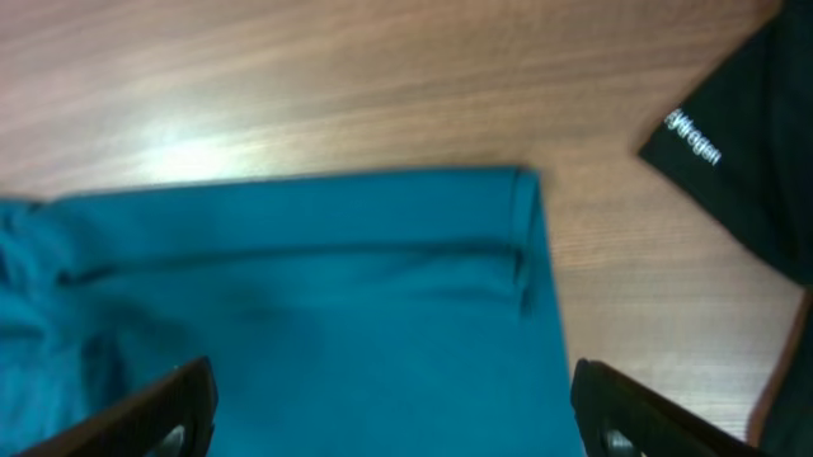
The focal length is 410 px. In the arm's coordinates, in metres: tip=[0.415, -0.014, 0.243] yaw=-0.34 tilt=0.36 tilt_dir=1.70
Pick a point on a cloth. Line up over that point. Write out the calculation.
Cloth: at (353, 287)
Where the gripper would land: (456, 239)
Error right in the picture ≈ -0.085 m
Error up in the picture ≈ -0.044 m
Picture right, in the arm's axes = (cos(yaw), sin(yaw)) = (cos(-0.34), sin(-0.34)) = (0.943, -0.333)
Picture up, in the arm's axes = (-sin(yaw), cos(yaw)) = (0.333, 0.943)
Move = error right * picture right + error up * picture up = -0.085 * (0.943, -0.333) + (-0.044) * (0.333, 0.943) = (-0.095, -0.013) m
New position = tip + move = (0.415, -0.014) + (-0.095, -0.013) = (0.320, -0.027) m
Distance to move = sqrt((-0.095)^2 + (-0.013)^2) = 0.096 m
Already lined up (within 0.02 m)? 0.096 >= 0.02, so no
